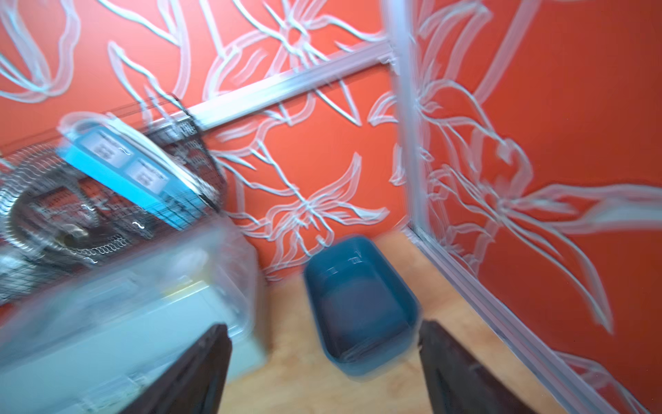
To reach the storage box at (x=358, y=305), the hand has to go right.
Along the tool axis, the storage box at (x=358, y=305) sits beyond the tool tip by 10.4 in.
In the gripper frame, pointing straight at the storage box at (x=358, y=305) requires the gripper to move down.
